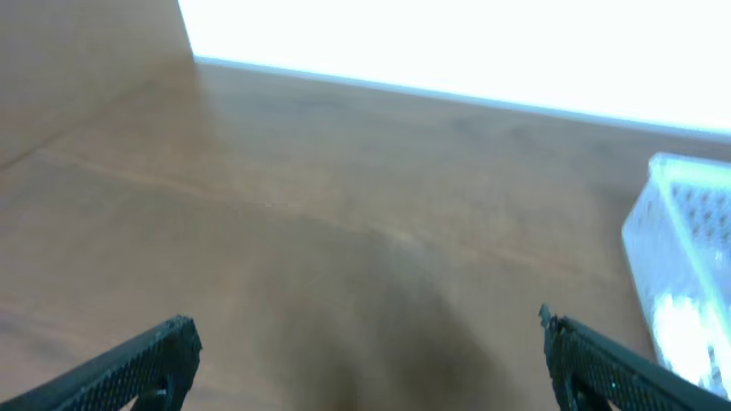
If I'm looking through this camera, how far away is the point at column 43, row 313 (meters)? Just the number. 0.314
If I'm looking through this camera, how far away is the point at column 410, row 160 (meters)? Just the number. 0.484
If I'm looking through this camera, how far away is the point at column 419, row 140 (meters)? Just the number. 0.518
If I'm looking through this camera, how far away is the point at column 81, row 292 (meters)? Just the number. 0.330
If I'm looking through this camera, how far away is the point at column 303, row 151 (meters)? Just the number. 0.494
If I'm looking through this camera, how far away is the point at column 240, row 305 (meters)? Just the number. 0.325
